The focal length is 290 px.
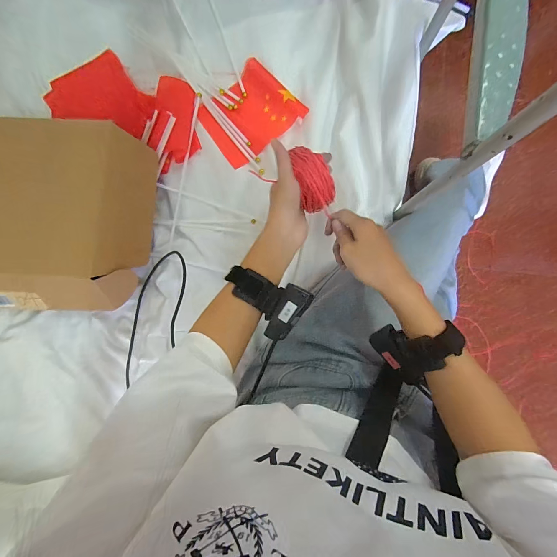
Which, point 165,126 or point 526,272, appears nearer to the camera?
point 165,126

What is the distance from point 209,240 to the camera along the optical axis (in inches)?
20.56

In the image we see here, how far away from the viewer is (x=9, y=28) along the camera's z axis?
58.0 centimetres

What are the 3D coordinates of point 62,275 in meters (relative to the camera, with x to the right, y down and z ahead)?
(-0.354, -0.004, 0.483)

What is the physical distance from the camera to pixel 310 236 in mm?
500

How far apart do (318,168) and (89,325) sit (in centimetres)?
48.8

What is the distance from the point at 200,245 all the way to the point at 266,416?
329 mm

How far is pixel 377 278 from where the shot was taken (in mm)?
319

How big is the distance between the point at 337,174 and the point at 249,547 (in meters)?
0.471

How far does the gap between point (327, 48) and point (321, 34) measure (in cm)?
2.7

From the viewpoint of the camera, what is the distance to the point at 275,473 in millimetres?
230

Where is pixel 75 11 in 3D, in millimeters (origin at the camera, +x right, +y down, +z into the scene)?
(-404, -533, 586)

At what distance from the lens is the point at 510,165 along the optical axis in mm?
1033

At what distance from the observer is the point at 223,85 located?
52.0 cm

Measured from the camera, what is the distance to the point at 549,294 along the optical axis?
105.8cm

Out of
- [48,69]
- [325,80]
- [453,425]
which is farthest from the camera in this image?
[48,69]

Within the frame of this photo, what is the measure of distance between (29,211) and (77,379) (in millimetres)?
303

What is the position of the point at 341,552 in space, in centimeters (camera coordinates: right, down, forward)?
(3.8, 16.5, 17.7)

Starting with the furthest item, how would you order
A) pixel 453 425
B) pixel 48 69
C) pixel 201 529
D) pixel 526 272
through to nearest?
pixel 526 272, pixel 48 69, pixel 453 425, pixel 201 529

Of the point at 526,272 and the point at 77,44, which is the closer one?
the point at 77,44

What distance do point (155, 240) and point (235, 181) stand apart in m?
0.180

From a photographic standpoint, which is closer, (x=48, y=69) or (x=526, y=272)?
(x=48, y=69)

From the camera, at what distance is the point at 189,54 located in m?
0.543
